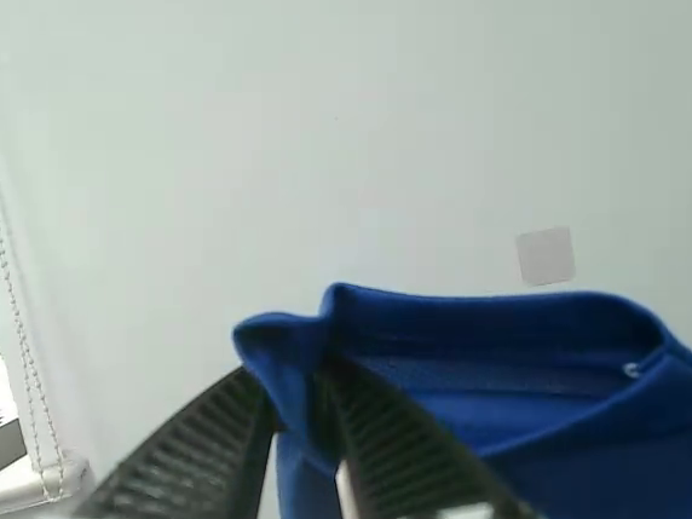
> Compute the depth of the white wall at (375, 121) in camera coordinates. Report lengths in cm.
57.6
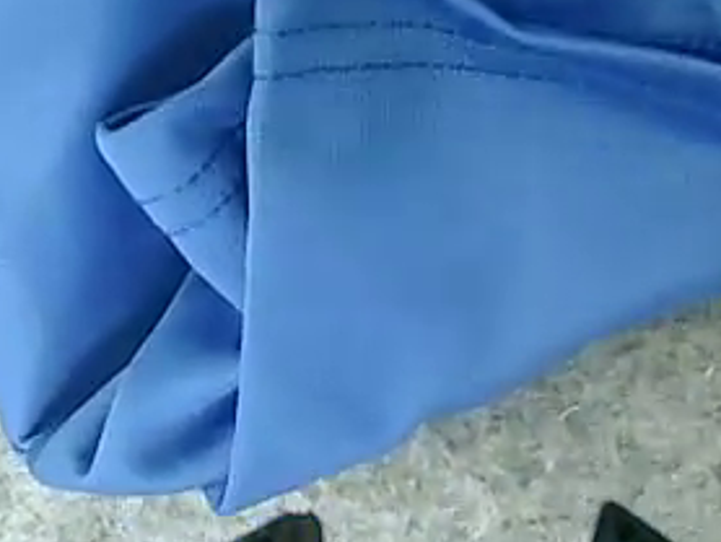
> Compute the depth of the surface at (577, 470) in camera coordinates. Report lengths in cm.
22.1
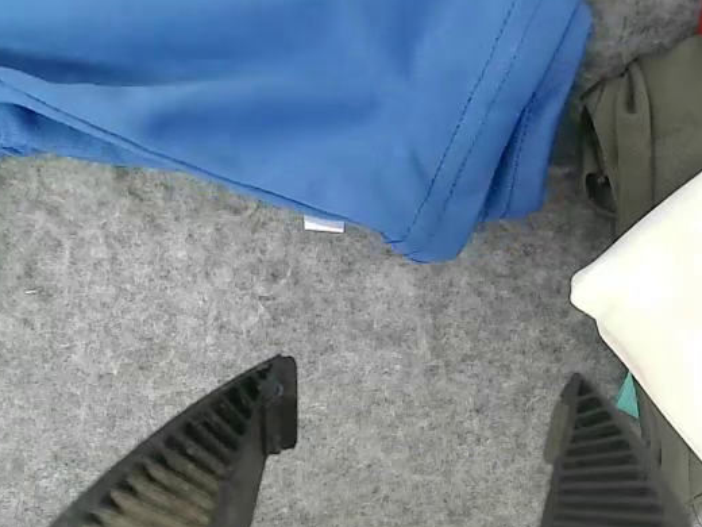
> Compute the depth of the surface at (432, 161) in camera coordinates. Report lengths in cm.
19.9
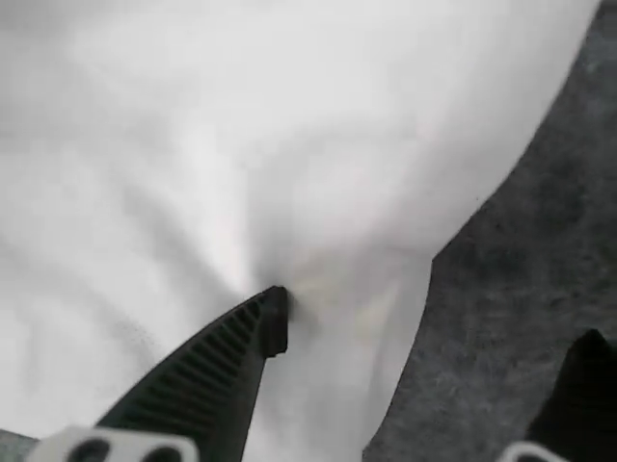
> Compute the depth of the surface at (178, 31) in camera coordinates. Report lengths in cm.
11.9
